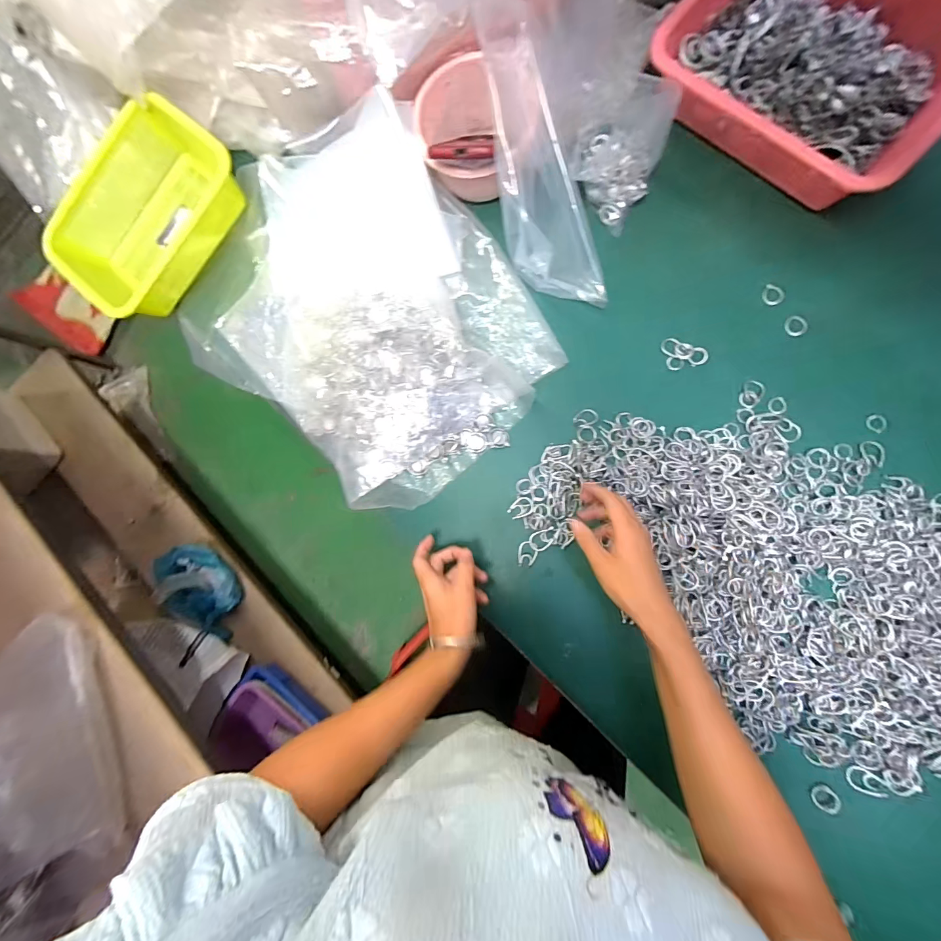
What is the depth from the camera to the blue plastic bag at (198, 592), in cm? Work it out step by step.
Edge pixels: (152, 567), (241, 604)
True size parallel to the image plane ≈ 25.5 cm
Size in pixels = √((241 − 152)² + (604 − 567)²) = 96 px
Focal length ≈ 400 px
Distance = focal length × true size ÷ size in pixels = 400 × 25.5 ÷ 96 = 106.2 cm
